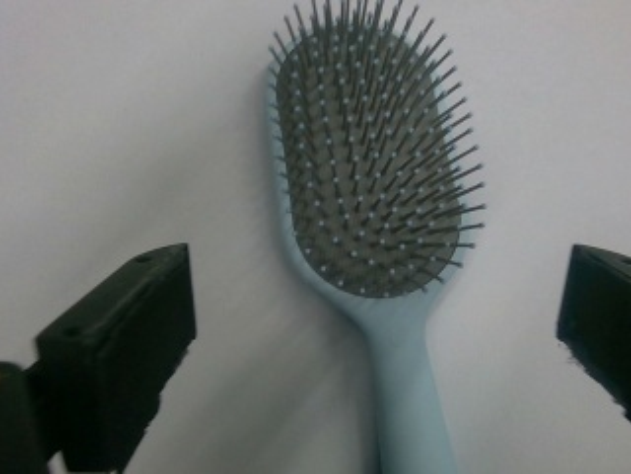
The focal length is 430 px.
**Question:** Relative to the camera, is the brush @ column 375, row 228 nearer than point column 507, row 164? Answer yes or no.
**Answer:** yes

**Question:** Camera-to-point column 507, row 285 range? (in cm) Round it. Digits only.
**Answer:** 17

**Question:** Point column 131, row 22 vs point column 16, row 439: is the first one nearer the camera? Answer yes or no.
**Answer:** no

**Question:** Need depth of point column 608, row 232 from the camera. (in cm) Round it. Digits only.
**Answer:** 18

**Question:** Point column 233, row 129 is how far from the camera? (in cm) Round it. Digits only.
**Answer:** 18

